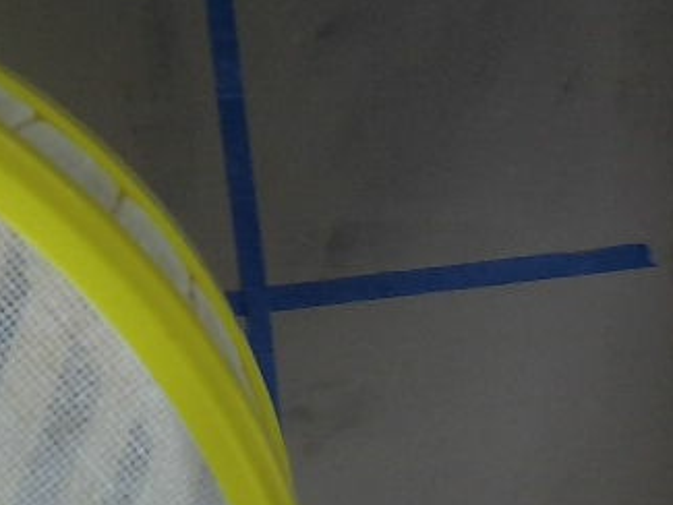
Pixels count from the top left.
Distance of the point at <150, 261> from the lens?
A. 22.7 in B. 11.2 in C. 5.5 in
C
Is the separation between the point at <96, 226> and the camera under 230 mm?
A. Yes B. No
A
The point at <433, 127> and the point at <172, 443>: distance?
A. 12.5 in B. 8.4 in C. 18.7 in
B
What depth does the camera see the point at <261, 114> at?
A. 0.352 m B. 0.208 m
A
